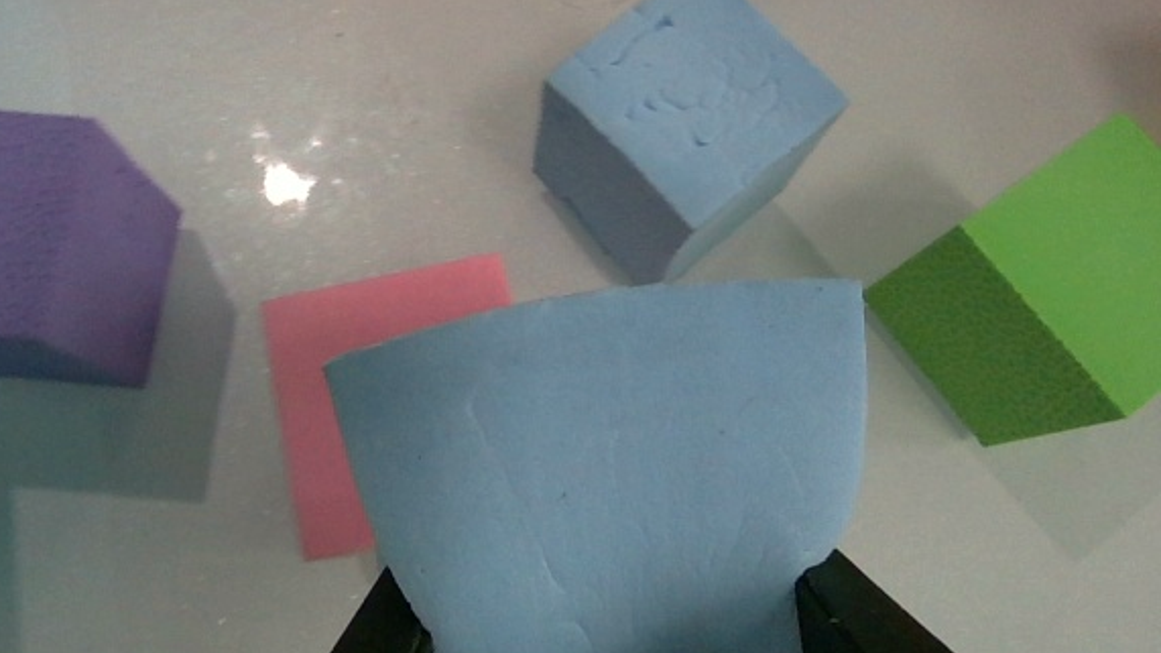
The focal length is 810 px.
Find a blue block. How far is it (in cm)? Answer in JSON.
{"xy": [688, 112], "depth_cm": 21.0}
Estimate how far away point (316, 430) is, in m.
0.184
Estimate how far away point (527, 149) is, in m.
0.276
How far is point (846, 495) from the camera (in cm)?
8.4
